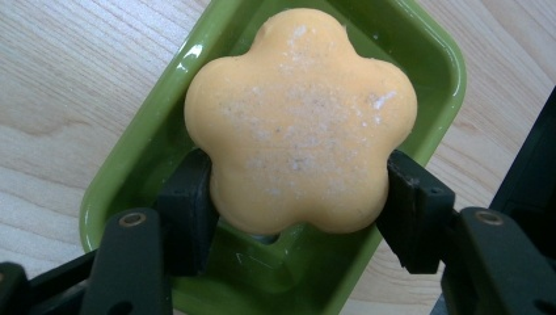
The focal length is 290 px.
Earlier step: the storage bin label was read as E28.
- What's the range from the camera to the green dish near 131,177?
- 86 millimeters.
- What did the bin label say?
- The bin label said E28.
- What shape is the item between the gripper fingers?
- It is shaped like a five-petaled flower.
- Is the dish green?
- Yes, the dish is green.
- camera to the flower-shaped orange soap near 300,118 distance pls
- 71 millimeters.
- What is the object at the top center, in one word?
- Soap
